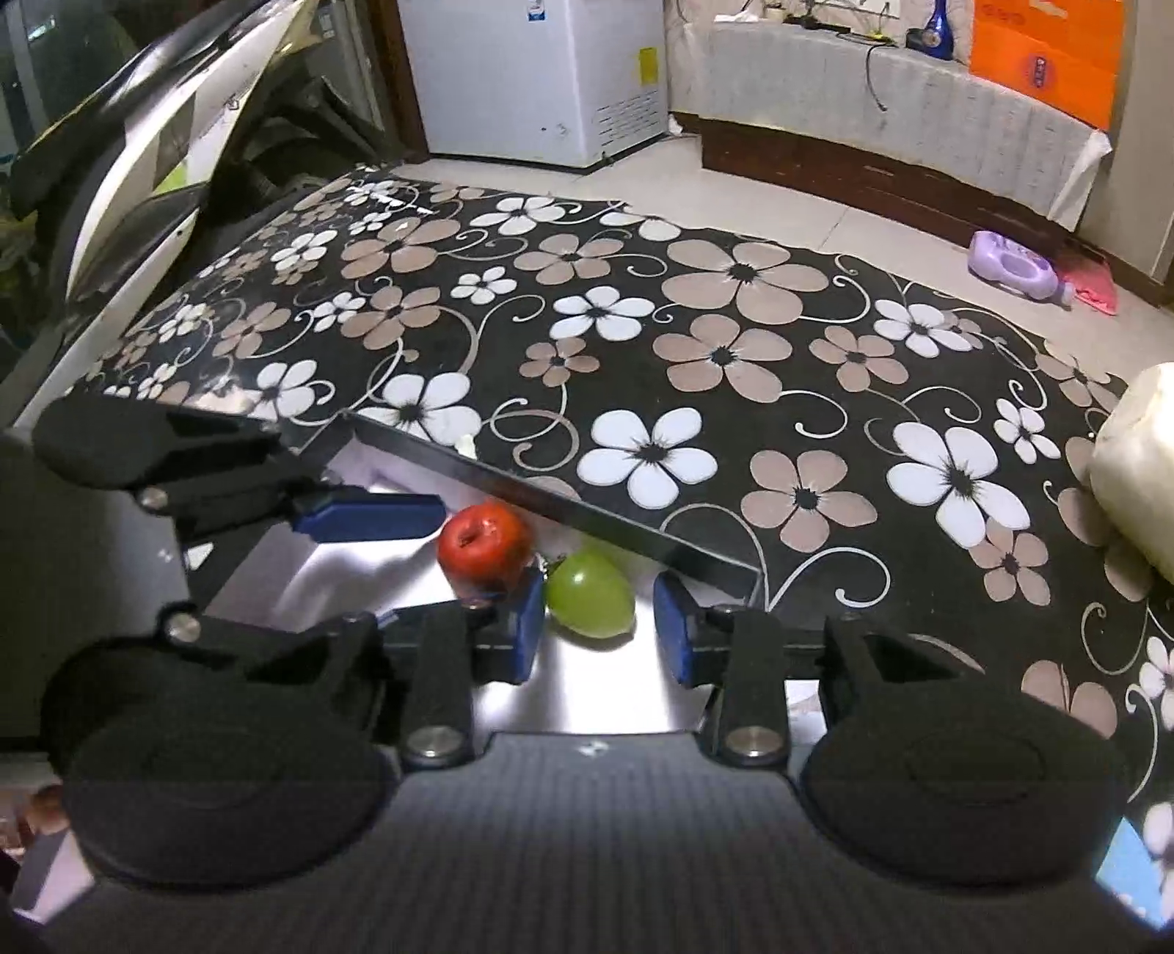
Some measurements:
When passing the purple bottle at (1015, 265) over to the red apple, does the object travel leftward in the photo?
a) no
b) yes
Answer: b) yes
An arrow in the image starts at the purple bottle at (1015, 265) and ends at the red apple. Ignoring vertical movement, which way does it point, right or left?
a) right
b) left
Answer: b) left
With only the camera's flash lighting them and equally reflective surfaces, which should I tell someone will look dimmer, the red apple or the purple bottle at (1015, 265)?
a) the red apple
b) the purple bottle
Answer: b) the purple bottle
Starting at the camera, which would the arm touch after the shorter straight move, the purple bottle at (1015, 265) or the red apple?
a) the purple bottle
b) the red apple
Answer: b) the red apple
